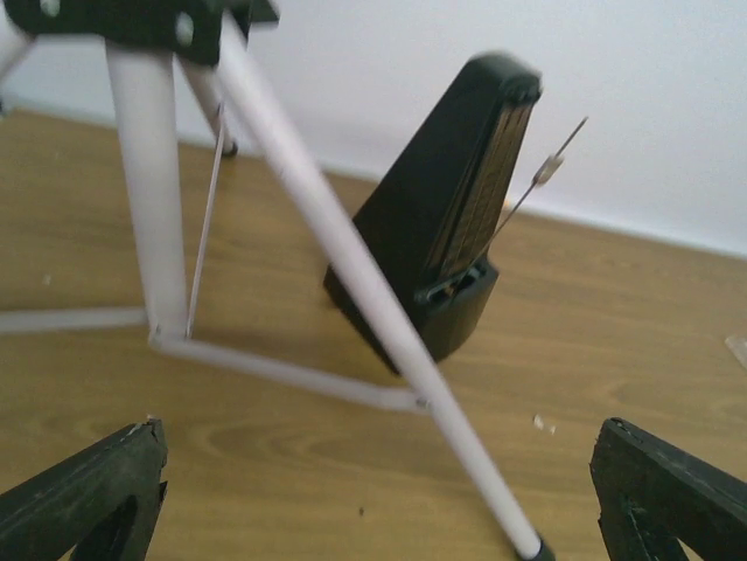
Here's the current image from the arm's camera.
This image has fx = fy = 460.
Query: If this picture were rotated 90 degrees clockwise, which of the white leg near (250, 94) or the metronome near (426, 222) would be further left?
Result: The metronome
Query: If the photo were a map with north at the top, would the metronome near (426, 222) be north of the white leg near (250, 94)?
Result: No
Query: Subtracting the camera distance of the metronome near (426, 222) from that of the white leg near (250, 94), is the result positive or negative?
Result: Negative
Query: When painting this scene from back to front, would the white leg near (250, 94) be painted before the metronome near (426, 222)?
Result: No
Query: Is this statement false or true: the metronome near (426, 222) is not to the left of the white leg near (250, 94)?
Result: True
